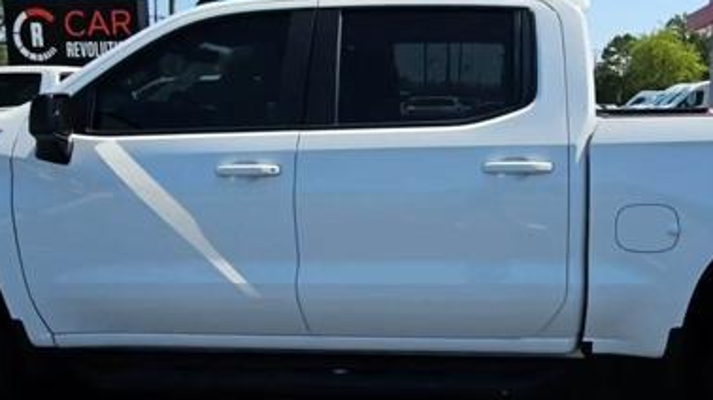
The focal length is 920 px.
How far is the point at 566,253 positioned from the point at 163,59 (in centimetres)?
198

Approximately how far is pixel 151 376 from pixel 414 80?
1.74m

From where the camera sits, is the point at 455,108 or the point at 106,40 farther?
the point at 106,40

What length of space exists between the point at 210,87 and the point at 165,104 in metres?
0.22

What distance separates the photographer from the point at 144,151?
4078 mm

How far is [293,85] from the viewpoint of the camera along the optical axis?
4063 millimetres

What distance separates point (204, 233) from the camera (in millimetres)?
4011

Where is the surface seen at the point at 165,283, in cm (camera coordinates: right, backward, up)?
(-82, -407, -36)

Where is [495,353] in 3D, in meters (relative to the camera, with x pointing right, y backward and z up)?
(0.60, -3.94, -0.67)

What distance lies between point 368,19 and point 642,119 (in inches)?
49.8

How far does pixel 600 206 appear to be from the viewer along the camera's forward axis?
365 cm

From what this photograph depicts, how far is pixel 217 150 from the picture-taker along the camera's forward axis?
13.2 feet

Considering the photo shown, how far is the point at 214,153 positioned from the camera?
13.1 ft

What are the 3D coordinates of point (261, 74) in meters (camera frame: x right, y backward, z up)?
(-0.41, -4.15, 0.55)

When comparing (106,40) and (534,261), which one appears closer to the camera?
(534,261)

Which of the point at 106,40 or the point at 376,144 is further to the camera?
the point at 106,40

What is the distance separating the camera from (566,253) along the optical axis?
12.2ft

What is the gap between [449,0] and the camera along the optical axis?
4.03 meters

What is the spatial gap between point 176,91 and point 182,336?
1.09 meters

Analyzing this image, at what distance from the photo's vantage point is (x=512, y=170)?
3710mm

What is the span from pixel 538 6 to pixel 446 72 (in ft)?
1.61
